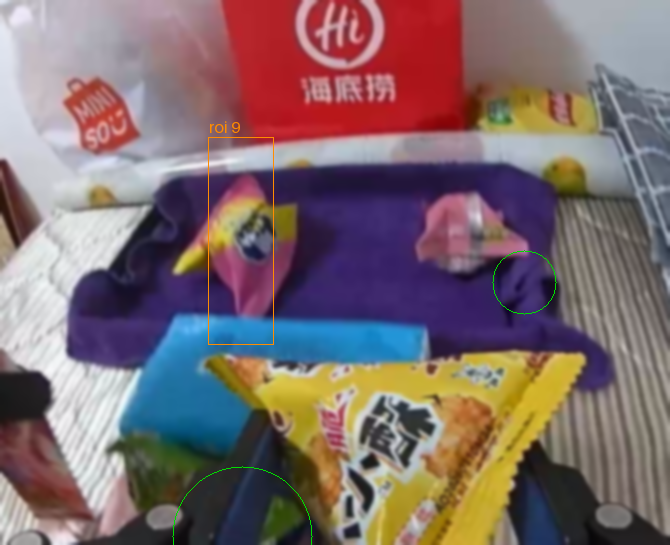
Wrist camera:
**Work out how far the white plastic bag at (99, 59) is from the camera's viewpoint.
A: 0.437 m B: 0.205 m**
A

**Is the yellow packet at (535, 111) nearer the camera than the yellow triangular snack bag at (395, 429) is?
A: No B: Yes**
A

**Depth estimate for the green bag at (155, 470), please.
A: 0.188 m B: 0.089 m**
A

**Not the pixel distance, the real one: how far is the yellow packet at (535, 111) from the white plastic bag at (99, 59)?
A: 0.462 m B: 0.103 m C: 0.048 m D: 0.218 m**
A

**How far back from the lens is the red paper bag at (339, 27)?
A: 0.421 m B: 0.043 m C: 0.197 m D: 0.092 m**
A

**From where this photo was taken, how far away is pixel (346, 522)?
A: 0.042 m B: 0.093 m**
B

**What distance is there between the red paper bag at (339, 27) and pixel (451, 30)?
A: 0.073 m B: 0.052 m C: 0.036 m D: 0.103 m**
D

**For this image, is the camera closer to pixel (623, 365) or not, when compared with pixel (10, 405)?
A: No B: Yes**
A

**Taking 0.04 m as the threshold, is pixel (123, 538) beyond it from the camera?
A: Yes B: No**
A

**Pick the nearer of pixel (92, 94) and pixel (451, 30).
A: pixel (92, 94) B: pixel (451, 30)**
B

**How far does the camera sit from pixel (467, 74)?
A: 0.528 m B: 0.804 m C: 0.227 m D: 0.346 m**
A

